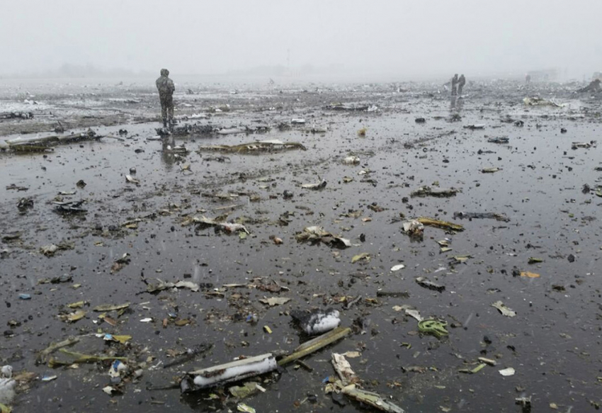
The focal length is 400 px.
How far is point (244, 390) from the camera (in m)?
3.651
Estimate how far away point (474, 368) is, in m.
3.904
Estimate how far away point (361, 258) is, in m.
6.184
